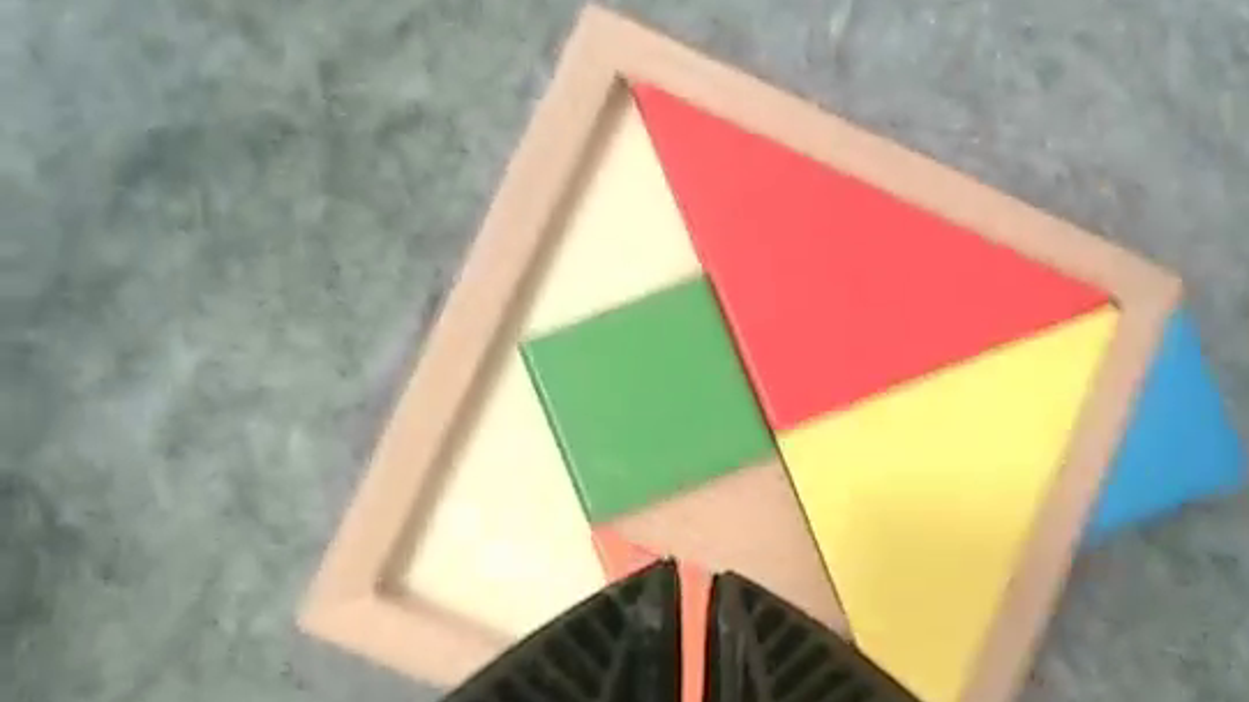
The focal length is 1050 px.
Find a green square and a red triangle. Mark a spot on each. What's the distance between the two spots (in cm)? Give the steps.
Green square: pixel (642, 384), depth ≈ 18.4 cm
Red triangle: pixel (855, 292), depth ≈ 18.9 cm
Gap in the image plane ≈ 4.2 cm
Depth gap = 18.9 - 18.4 = 0.5 cm
Total distance = sqrt(gap in the image plane^2 + depth gap^2) = sqrt(4.2^2 + 0.5^2) = 4.2 cm
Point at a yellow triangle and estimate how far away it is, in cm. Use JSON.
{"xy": [920, 481], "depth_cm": 18.8}
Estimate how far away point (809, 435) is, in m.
0.186
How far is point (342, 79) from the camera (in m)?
0.194
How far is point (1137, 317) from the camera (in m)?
0.194
